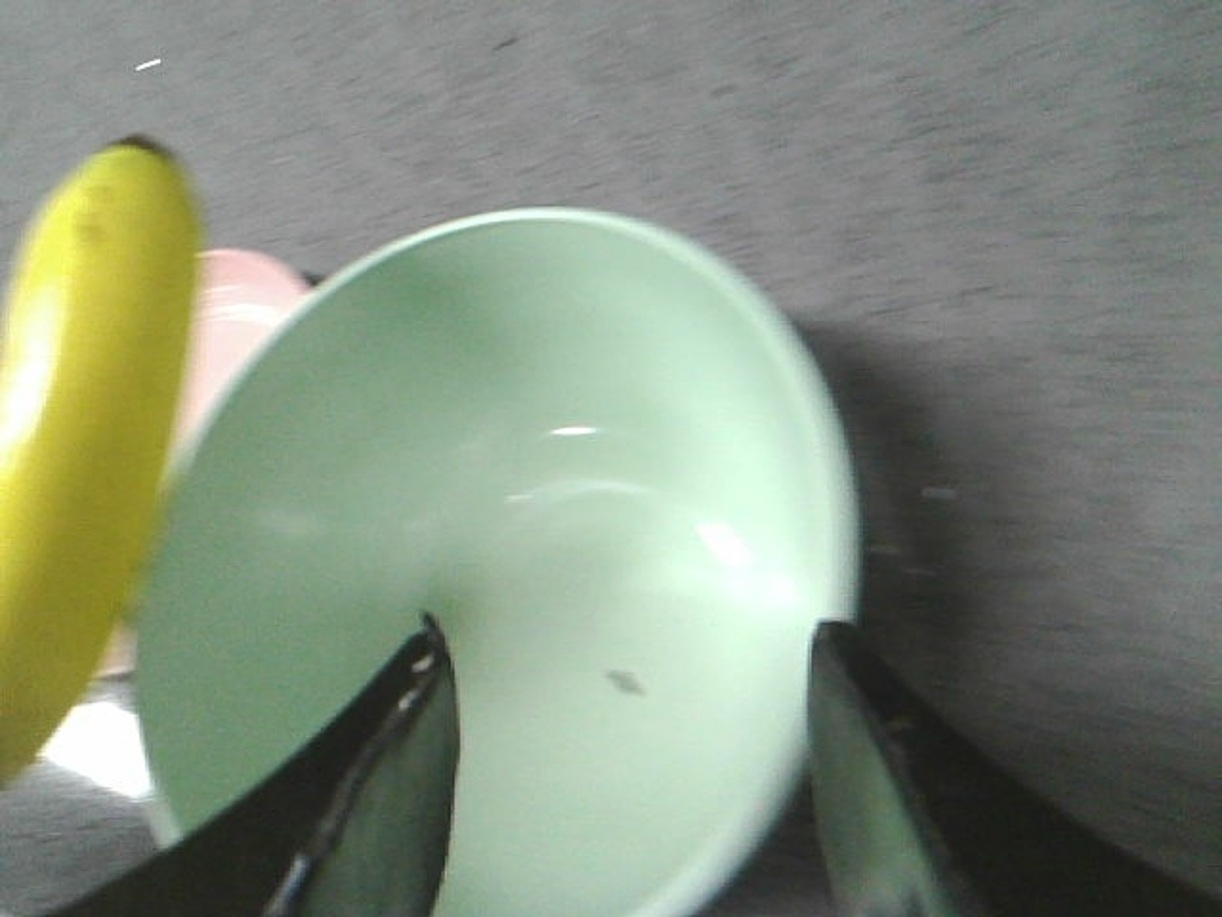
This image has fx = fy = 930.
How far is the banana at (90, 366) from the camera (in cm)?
19.5
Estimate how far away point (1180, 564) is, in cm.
25.3
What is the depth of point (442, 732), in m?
0.104
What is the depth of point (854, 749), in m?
0.091
